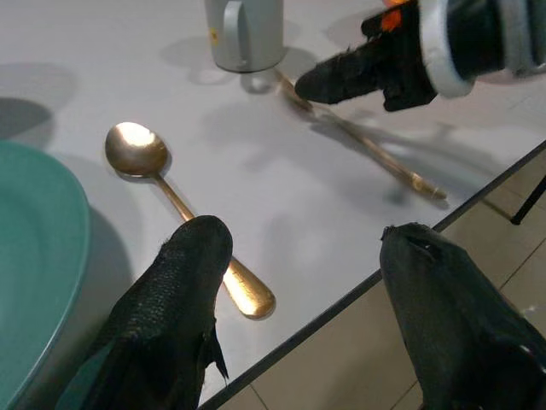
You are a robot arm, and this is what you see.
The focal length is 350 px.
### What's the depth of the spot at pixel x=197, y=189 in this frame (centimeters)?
~24.7 centimeters

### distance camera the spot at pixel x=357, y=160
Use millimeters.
~265 millimeters

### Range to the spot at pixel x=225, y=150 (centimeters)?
~27.5 centimeters

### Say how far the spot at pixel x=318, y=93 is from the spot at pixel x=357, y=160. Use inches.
~2.3 inches

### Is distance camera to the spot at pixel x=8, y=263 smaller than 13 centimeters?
No

